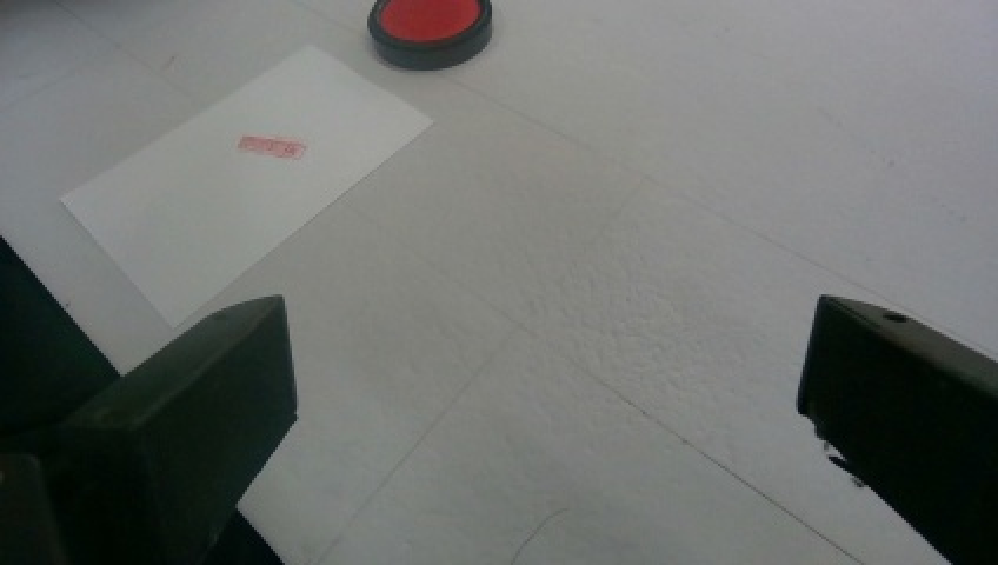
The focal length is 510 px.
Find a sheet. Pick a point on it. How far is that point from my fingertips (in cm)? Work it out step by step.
Where the fingertips would meet: at (538, 311), depth ≈ 11.2 cm
Sheet: at (253, 170), depth ≈ 24.3 cm
Forward = object depth - fingertip depth = 24.3 - 11.2 = 13.1 cm
Right of the fingertips ≈ -12.6 cm
Down from the fingertips ≈ -6.0 cm
Distance = √(forward² + right² + down²) = √(13.1² + (-12.6)² + (-6.0)²) = 19.1 cm
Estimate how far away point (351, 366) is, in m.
0.189
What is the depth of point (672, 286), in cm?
19.8
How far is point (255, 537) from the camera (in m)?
0.161
